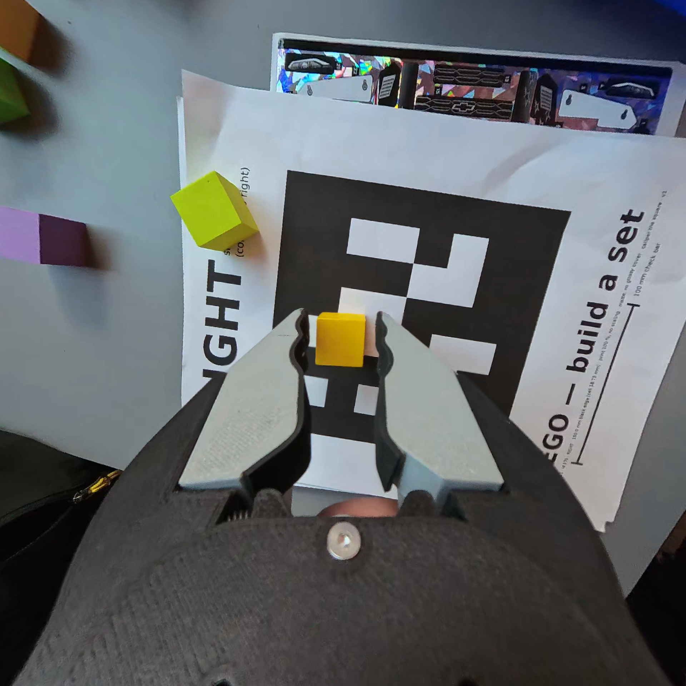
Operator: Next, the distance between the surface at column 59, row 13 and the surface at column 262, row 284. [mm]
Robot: 163 mm
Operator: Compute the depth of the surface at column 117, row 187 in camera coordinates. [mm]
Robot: 160 mm
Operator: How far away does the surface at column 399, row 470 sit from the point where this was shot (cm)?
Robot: 7.1 cm
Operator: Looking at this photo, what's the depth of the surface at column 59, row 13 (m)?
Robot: 0.144 m
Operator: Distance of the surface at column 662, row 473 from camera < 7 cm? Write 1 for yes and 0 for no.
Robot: 0
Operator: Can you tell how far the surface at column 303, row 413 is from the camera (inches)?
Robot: 3.1 in
